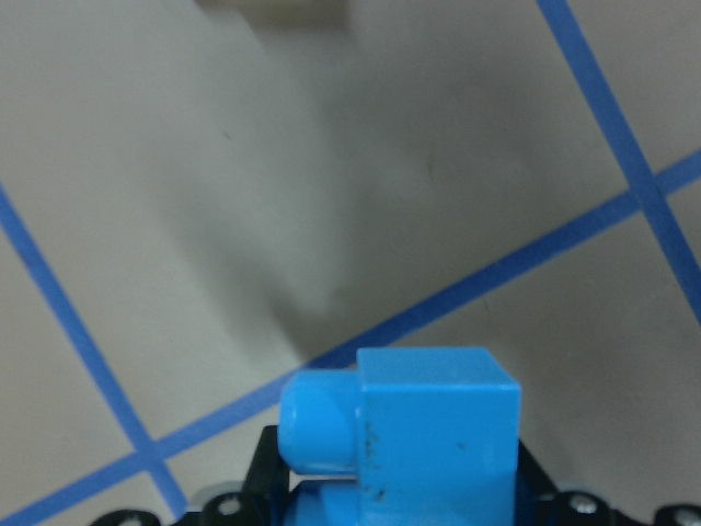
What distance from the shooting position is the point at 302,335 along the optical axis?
21.8 cm

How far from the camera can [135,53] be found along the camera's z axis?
0.686ft

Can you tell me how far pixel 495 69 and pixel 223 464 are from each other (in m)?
0.20

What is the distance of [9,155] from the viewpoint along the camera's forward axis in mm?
217

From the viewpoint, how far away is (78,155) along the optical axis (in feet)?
0.71

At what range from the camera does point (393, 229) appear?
210 millimetres

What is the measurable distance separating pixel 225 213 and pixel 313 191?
39 mm

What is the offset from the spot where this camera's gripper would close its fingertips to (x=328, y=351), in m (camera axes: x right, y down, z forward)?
(-0.023, -0.021, 0.058)

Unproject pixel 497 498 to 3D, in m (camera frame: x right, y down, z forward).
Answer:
(0.033, 0.053, 0.115)

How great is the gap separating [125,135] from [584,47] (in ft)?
0.62

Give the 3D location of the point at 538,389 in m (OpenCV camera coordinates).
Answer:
(0.078, 0.052, 0.214)

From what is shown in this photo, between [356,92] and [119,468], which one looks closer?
[356,92]

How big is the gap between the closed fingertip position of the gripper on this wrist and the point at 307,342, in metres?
0.07

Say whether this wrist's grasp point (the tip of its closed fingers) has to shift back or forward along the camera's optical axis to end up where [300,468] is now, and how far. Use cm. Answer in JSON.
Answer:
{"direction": "back", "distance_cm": 3.5}

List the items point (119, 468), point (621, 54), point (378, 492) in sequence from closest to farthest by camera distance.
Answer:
1. point (378, 492)
2. point (621, 54)
3. point (119, 468)

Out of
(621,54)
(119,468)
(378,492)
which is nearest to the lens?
(378,492)

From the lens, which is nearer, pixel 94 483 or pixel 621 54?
pixel 621 54

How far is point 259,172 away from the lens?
211 mm

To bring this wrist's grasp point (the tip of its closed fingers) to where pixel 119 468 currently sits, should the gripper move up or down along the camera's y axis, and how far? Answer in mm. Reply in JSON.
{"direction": "down", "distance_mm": 35}

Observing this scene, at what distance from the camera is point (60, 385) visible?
226mm

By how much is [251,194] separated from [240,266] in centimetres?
3.1

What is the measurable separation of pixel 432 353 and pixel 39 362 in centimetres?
18.4

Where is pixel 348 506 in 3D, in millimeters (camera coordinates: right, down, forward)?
(-1, 52, 108)

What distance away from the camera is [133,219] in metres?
0.22

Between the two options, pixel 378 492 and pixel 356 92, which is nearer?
pixel 378 492

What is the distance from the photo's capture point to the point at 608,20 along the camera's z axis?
0.643ft

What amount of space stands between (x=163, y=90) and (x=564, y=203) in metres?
0.17
